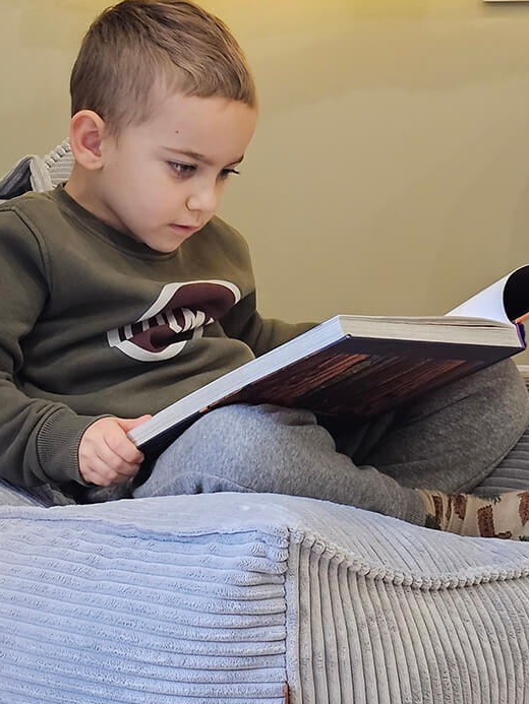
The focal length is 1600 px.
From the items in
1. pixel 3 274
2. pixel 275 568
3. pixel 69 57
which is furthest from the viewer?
pixel 69 57

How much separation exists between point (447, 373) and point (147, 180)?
13.4 inches

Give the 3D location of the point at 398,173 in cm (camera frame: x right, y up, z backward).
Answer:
(19, 25, -223)

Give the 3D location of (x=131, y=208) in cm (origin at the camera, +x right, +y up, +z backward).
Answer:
(-13, 14, -151)

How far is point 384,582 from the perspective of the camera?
1140 millimetres

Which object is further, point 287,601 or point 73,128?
point 73,128

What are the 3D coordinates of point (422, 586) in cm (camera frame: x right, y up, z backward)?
(11, -17, -117)

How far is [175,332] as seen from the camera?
1549mm

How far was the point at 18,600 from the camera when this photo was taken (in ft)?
3.86

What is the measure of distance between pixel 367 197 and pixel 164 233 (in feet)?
2.50

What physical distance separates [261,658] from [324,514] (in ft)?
0.49

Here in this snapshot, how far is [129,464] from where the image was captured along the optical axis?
1.34 metres

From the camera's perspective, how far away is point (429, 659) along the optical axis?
114 cm

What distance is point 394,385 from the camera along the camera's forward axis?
1.35 metres

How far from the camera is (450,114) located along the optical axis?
7.25ft

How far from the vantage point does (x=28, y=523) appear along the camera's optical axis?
1253 mm

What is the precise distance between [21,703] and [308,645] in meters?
0.23

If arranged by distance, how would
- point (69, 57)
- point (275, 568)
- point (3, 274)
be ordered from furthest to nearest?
point (69, 57), point (3, 274), point (275, 568)

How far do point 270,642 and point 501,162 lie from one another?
4.19 ft

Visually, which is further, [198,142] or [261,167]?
[261,167]

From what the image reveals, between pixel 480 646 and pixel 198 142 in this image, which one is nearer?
pixel 480 646

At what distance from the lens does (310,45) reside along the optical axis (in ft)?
7.21

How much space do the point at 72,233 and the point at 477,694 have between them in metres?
0.59
